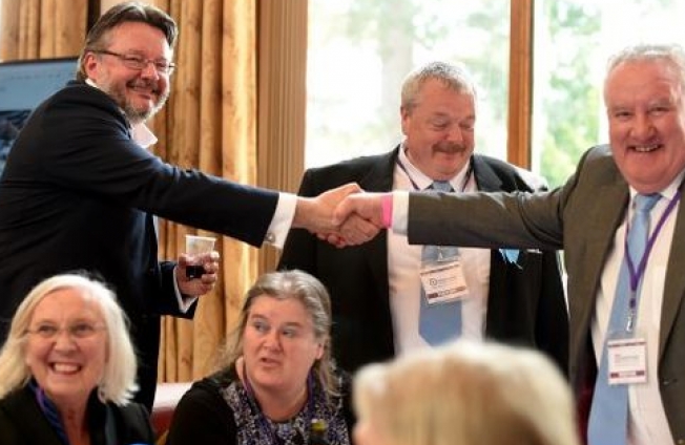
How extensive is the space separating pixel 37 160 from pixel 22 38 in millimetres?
3730

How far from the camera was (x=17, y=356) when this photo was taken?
2850 mm

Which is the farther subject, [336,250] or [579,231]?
[336,250]

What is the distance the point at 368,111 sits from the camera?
6087 mm

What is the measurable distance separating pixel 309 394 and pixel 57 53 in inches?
157

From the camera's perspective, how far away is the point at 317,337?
3.31 metres

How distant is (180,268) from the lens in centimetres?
369

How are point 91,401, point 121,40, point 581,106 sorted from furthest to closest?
point 581,106
point 121,40
point 91,401

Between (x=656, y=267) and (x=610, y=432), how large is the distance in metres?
0.37

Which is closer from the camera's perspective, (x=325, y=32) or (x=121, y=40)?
(x=121, y=40)

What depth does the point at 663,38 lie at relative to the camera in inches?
200

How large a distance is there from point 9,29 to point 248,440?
4499mm

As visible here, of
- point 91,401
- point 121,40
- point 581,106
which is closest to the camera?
point 91,401

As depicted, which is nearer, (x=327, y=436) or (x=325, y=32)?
(x=327, y=436)

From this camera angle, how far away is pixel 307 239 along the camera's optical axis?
3796mm

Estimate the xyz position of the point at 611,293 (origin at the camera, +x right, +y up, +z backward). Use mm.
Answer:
(592, -156, -2802)

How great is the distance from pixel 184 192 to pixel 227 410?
0.67m

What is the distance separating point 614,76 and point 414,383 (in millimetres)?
1741

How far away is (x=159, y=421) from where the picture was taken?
4198 mm

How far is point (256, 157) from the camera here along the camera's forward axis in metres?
6.09

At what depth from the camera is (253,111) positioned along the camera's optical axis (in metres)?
6.01

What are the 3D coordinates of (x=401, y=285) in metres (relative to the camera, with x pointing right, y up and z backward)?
(0.17, -0.18, -3.66)

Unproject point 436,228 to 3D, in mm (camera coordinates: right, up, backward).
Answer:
(242, -15, -3278)
